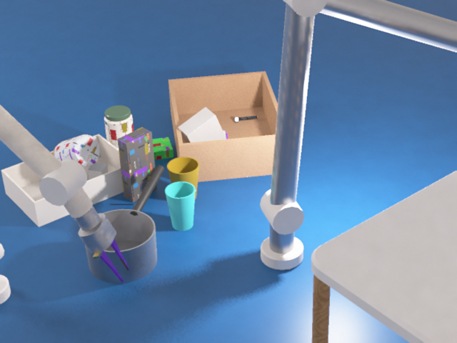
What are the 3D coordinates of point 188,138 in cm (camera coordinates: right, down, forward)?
(-11.0, -8.9, 238.7)

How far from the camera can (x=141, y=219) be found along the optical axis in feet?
6.99

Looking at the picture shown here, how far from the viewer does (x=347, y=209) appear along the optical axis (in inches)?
89.34

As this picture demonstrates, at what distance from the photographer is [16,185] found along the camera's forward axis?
2.28 metres

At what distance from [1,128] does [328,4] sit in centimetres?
68.7

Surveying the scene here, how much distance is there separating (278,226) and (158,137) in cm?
73.0

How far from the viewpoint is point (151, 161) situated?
2317 mm

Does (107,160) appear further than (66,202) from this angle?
Yes

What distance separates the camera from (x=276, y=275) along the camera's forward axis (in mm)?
2052

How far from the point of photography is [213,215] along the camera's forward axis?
2265mm

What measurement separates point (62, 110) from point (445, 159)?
1.20 metres

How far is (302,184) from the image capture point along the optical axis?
2.38 meters

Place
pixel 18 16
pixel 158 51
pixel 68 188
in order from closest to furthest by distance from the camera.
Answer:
1. pixel 68 188
2. pixel 158 51
3. pixel 18 16

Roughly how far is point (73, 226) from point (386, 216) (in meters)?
1.03

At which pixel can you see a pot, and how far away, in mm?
[128,237], 2175 mm

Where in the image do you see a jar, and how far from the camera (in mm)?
(78, 150), 2298 mm

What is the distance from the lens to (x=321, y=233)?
218.4 centimetres

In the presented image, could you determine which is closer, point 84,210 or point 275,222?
point 84,210

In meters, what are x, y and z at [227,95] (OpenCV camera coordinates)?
(-0.003, -0.236, 2.710)
